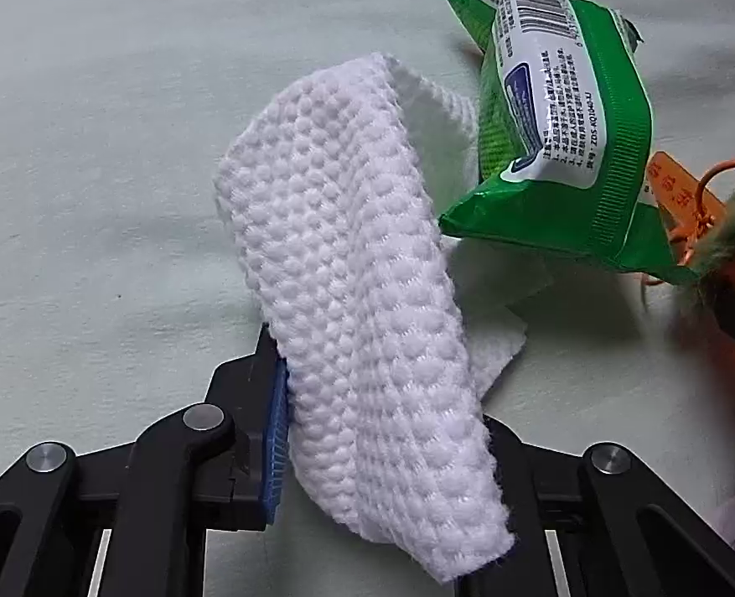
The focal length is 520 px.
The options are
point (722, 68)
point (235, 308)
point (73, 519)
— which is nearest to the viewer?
point (73, 519)

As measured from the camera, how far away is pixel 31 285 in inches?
4.21

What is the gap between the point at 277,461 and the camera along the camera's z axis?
0.081 metres

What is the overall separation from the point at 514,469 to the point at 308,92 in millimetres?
73

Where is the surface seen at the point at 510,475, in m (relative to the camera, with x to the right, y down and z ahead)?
(0.021, 0.027, 0.073)

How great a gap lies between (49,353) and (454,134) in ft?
0.355

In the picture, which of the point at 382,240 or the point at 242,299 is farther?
the point at 242,299

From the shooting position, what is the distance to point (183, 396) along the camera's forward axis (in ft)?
0.350

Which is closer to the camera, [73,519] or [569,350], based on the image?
[73,519]

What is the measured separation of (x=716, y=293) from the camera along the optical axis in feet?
0.391

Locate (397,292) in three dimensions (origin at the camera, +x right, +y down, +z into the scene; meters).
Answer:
(0.004, -0.001, 0.077)

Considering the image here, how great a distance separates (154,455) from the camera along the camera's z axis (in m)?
0.070

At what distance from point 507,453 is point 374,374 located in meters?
0.025

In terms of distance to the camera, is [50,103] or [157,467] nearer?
[157,467]

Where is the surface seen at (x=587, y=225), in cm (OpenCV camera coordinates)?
(4.8, -1.4, 10.5)

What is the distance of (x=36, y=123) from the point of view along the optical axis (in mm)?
117

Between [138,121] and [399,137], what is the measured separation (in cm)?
7.9

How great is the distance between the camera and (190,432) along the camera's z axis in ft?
0.249

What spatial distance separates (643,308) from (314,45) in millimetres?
122

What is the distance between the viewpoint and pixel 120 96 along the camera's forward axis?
123 millimetres

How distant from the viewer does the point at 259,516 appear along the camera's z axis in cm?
7.1

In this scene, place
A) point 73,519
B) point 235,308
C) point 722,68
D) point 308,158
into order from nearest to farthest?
point 73,519 → point 308,158 → point 235,308 → point 722,68

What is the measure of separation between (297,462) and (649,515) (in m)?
0.062
